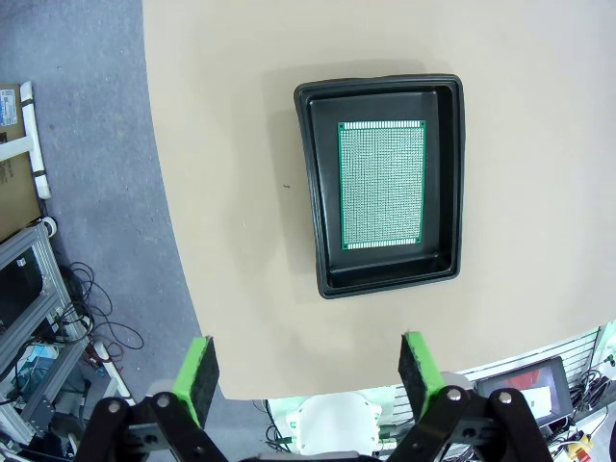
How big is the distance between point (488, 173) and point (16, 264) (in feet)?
4.813

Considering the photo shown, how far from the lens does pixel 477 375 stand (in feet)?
2.046

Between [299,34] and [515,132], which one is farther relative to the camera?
[515,132]

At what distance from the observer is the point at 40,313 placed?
1047 mm

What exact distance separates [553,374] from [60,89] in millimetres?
1782

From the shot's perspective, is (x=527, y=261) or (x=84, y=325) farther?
(x=84, y=325)

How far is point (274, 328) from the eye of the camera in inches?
14.54

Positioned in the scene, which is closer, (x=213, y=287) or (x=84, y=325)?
(x=213, y=287)

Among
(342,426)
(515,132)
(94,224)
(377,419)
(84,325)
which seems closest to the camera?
(515,132)

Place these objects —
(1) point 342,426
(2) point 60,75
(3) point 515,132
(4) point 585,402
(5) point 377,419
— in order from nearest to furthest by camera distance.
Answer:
(3) point 515,132, (1) point 342,426, (5) point 377,419, (4) point 585,402, (2) point 60,75

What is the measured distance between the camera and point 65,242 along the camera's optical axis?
4.084 feet

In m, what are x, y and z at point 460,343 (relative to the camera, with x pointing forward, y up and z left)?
(0.398, -0.137, -0.194)

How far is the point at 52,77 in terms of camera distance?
966 mm

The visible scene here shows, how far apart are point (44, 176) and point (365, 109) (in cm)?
139.0

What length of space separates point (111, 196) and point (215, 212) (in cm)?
110.8

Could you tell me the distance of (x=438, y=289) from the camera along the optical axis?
361mm

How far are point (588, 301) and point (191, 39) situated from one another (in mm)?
604

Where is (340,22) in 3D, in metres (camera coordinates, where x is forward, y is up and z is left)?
(0.250, 0.177, -0.027)

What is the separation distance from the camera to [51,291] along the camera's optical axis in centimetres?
114.0

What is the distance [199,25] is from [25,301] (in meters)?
1.347

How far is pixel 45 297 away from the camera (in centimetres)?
109.9

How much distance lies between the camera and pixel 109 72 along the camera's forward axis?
994mm

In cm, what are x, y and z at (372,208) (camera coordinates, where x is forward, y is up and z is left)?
(31.7, 2.5, -5.9)
